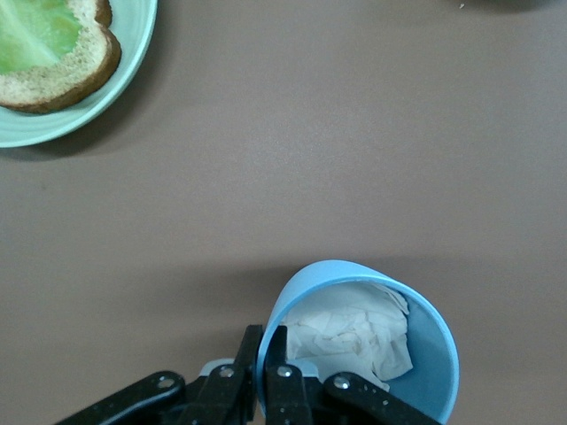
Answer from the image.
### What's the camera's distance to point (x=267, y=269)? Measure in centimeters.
23.4 cm

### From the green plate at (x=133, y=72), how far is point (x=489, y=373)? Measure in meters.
0.302 m

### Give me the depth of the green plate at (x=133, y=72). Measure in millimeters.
207 mm

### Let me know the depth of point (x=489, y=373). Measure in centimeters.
23.0 cm

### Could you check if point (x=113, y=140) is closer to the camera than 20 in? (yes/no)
Yes

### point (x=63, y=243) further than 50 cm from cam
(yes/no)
No

